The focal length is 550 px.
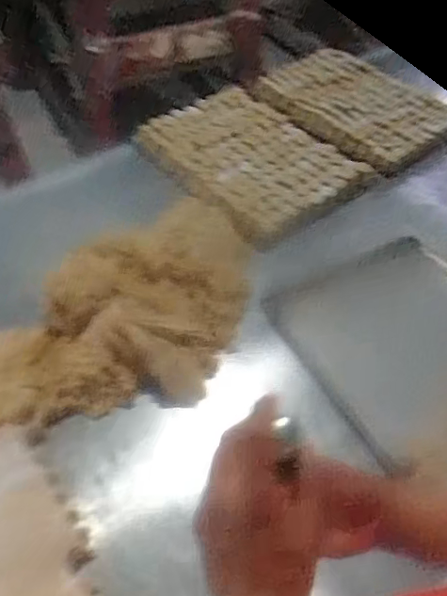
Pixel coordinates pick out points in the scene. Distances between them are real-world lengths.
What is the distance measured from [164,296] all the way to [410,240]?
0.50 meters

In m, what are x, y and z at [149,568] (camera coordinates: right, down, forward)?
(-0.090, 0.326, 0.677)

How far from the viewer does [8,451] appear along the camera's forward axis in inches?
28.85

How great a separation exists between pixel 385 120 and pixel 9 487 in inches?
43.76

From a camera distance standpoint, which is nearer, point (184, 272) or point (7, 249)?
point (184, 272)

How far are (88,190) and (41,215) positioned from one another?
0.457ft

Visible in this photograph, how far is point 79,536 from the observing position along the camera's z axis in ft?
2.26

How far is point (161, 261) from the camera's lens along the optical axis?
88.6 cm

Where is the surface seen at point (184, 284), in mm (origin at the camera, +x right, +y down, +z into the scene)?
(-62, -21, 889)

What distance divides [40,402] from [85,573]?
235 mm

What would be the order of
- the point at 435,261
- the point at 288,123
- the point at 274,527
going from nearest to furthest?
the point at 274,527 < the point at 435,261 < the point at 288,123

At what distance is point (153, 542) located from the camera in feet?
2.30

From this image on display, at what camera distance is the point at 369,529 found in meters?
0.53

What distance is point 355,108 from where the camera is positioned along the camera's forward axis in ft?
4.41

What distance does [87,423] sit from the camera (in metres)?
0.79

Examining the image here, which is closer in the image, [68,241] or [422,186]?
[422,186]

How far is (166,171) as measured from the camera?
1133 millimetres

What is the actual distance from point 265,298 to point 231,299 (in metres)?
0.06

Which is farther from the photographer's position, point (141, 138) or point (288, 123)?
point (288, 123)

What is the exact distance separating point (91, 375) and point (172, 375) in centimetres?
11.7

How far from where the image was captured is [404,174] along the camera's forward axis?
1.19 metres

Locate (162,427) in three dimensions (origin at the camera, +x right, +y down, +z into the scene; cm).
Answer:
(-8.8, 18.8, 80.4)

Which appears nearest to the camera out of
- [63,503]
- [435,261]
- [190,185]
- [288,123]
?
[63,503]
